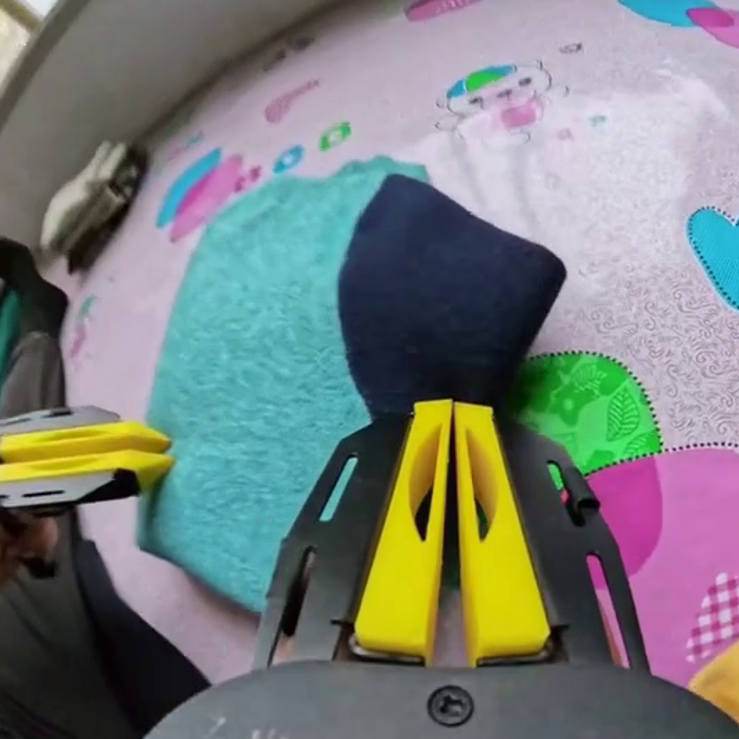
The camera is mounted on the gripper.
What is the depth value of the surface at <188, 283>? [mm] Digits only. 312
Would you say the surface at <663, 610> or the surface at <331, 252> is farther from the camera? surface at <331, 252>
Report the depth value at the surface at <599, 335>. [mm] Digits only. 198
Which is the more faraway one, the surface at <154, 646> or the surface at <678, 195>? surface at <154, 646>
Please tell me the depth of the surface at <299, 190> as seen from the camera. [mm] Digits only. 310
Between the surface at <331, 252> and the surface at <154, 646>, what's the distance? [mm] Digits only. 363
